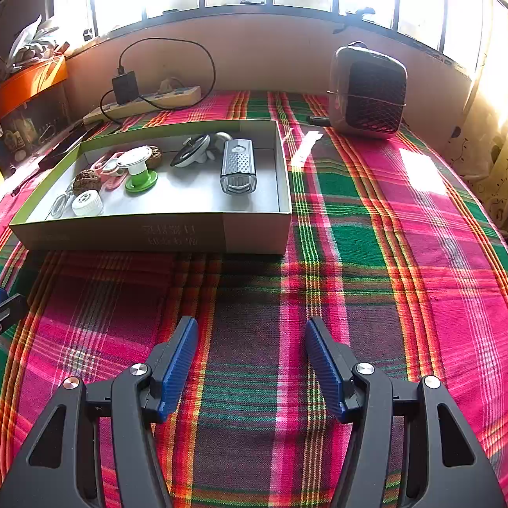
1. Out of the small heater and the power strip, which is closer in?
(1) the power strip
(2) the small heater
2
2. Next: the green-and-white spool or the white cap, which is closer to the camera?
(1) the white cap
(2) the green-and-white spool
1
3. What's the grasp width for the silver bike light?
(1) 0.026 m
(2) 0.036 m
1
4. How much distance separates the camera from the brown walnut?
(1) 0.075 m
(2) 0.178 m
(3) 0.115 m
2
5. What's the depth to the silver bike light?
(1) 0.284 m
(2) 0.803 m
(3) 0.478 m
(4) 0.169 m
4
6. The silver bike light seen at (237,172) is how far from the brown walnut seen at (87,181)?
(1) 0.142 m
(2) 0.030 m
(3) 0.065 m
1
